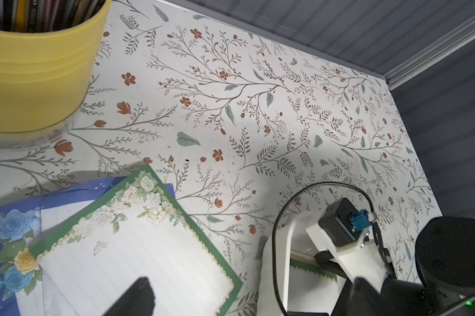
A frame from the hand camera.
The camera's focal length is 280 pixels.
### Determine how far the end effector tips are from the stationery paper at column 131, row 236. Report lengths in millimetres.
about 203 mm

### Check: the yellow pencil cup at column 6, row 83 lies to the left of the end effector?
yep

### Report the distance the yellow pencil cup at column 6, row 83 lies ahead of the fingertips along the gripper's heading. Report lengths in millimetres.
about 94 mm

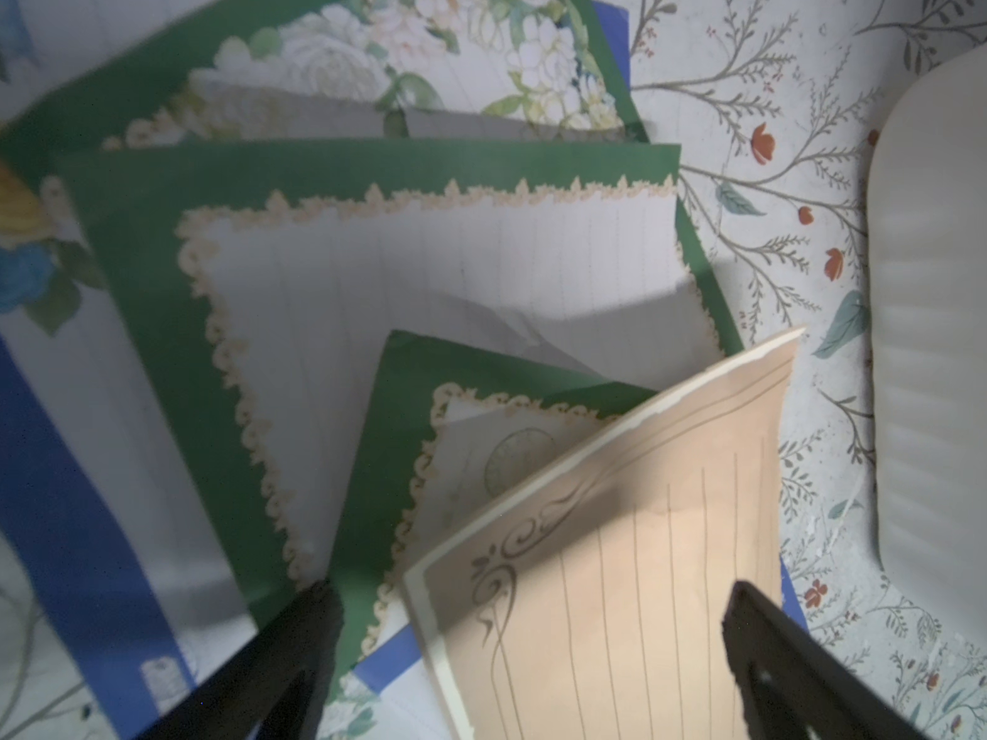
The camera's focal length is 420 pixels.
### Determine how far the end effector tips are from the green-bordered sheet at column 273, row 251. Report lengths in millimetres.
about 85 mm

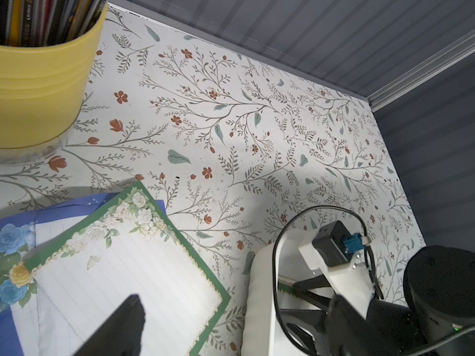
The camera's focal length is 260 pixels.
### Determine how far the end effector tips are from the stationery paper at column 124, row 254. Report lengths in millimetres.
about 195 mm

